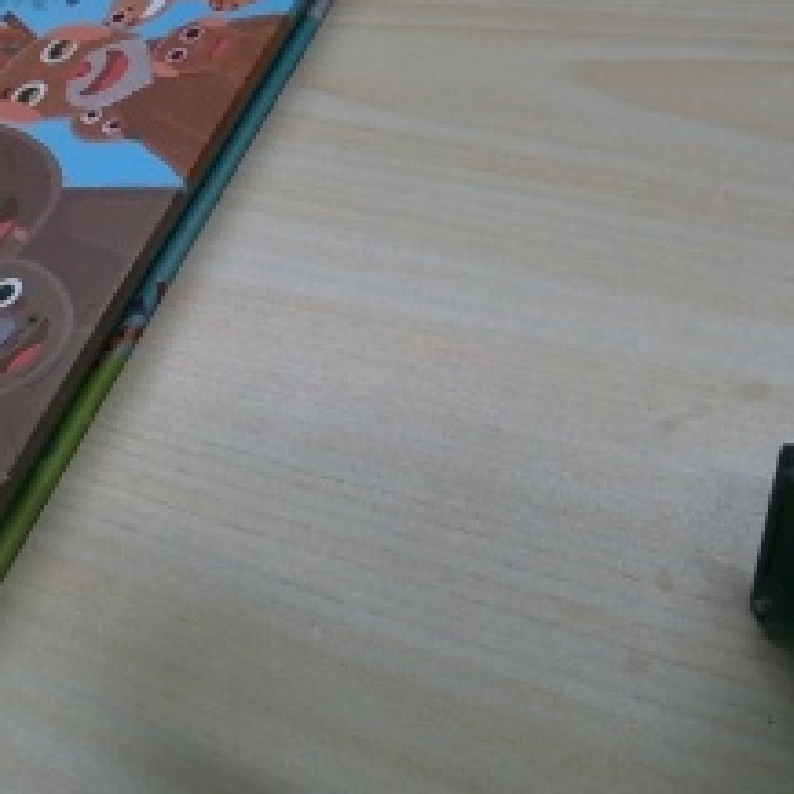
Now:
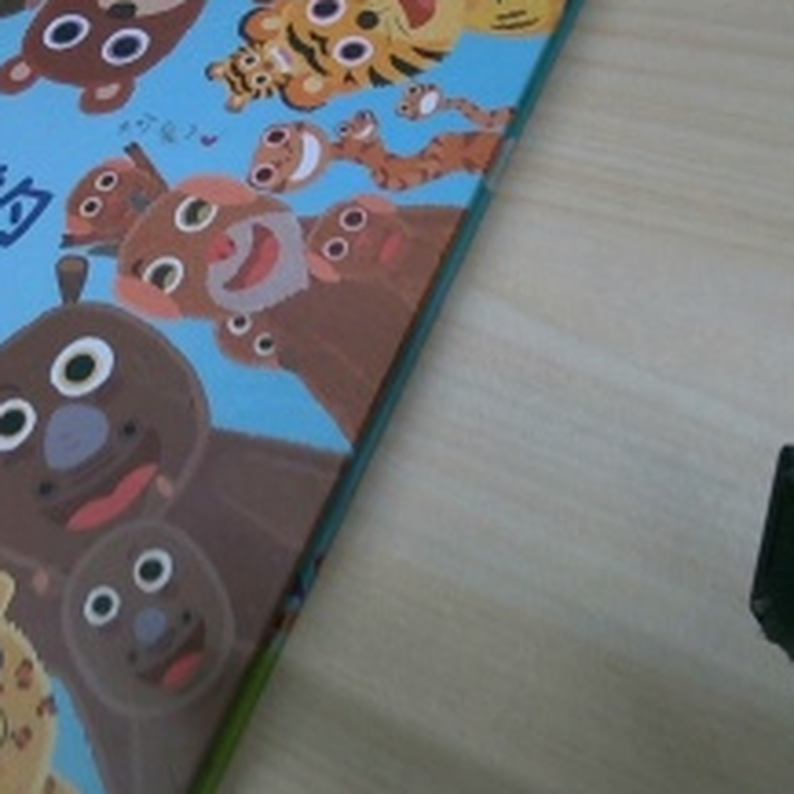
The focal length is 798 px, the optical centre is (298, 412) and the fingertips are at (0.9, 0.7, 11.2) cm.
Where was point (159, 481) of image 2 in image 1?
[15, 231]
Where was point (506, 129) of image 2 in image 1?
out of view
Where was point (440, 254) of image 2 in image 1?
[264, 46]
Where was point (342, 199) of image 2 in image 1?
[183, 23]
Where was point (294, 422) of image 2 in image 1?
[135, 172]
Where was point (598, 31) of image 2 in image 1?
out of view
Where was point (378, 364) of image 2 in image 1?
[207, 123]
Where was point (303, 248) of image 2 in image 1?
[149, 59]
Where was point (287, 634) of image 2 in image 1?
[131, 345]
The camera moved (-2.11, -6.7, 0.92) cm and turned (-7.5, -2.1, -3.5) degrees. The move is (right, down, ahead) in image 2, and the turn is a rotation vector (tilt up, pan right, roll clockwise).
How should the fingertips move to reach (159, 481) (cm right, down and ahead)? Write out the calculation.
In image 1: (15, 231)
Lens distortion: small
Without the rotation = (15, 231) rotated by (7.5, 2.1, 3.5) degrees = (52, 103)
Parallax in y = 103 − 481 = -378 px
Pixels from centre = 103 − 412 = -309 px
Depth = (focal length × move down − pixels from centre × move ahead) / parallax = (798 × (-6.7) − (-309) × 0.92) / (-378) = (-5346.6 − (-284.28)) / (-378) = -5062.32 / (-378) = 13.4 cm
Right of the camera = (x − centre x) × depth / focal length = (159 − 298) × 13.4 / 798 = -2.3 cm
Down from the camera = (y − centre y) × depth / focal length = (481 − 412) × 13.4 / 798 = 1.2 cm
From the fingertips = (right, down, depth) − fingertips = (-2.3, 1.2, 13.4) − (0.9, 0.7, 11.2) = (-3.2, 0.5, 2.2) cm
Would the fingertips close on that exact spot? no
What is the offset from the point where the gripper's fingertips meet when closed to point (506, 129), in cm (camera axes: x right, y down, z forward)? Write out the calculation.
In image 1: out of view, so can't triangulate
Estimated depth ≈ 15.2 cm
Right of the camera = (x − centre x) × depth / focal length = (506 − 298) × 15.2 / 798 = 4.0 cm
Down from the camera = (y − centre y) × depth / focal length = (129 − 412) × 15.2 / 798 = -5.4 cm
From the fingertips = (right, down, depth) − fingertips = (4.0, -5.4, 15.2) − (0.9, 0.7, 11.2) = (3.1, -6.1, 4.0) cm
Would the fingertips close on that exact spot? no
